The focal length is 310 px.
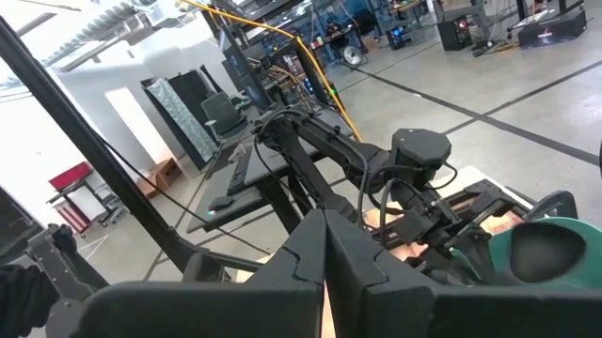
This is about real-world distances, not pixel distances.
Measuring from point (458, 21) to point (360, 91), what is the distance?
1.771 metres

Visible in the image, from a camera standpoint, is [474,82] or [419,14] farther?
[419,14]

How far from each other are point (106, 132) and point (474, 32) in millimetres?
6173

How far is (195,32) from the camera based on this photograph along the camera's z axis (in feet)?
18.750

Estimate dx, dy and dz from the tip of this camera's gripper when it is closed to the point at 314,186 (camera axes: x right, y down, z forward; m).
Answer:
(0.027, 0.017, 0.575)

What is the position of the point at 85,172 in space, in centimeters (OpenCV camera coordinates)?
(-364.2, 2.7, 516.5)

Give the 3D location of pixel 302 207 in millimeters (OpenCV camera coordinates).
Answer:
(21, 168, 1406)

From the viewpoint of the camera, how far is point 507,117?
2580mm

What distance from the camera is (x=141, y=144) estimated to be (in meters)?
5.581

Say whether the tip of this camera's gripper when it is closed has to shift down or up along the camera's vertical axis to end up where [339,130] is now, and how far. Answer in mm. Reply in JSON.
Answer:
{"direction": "up", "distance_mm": 93}

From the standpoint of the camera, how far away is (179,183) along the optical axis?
5.475 metres

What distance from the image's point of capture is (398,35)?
6313mm

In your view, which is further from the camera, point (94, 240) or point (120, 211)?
point (120, 211)

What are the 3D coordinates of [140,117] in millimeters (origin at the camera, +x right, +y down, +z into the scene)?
(-2864, -965, 5516)

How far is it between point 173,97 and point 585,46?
5.351 metres

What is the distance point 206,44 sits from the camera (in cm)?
581.6

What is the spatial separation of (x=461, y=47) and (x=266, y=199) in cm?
491.5

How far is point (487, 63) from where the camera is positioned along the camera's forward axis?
3.776 metres

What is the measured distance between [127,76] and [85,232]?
9.479ft

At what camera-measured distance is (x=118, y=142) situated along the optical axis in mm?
5337

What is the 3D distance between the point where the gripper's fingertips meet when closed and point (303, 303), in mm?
76

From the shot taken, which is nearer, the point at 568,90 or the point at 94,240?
the point at 568,90

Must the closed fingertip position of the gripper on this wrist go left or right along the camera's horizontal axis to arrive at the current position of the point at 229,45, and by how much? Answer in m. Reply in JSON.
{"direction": "left", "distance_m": 0.250}

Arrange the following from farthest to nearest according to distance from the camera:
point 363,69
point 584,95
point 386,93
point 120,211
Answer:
1. point 363,69
2. point 120,211
3. point 386,93
4. point 584,95

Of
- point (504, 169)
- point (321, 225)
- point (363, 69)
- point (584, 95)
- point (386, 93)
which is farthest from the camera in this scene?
point (363, 69)

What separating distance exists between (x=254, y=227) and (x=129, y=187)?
2417mm

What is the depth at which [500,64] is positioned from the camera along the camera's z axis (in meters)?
3.557
